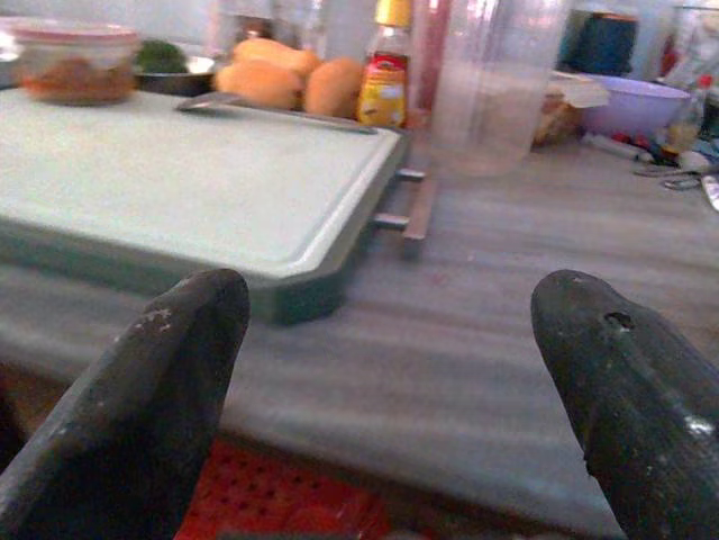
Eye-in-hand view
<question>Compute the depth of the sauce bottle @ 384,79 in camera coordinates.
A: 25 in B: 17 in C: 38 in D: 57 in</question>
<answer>B</answer>
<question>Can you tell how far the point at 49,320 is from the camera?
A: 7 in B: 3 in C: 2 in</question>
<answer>A</answer>
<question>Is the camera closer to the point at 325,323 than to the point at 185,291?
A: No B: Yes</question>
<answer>A</answer>
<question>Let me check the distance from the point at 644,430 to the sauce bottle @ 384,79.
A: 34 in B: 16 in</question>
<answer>B</answer>
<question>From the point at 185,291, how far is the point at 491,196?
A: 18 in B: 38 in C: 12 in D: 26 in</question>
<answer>C</answer>
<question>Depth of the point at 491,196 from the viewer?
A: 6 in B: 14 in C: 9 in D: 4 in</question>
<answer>B</answer>
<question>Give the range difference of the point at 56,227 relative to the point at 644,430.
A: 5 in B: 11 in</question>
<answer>A</answer>
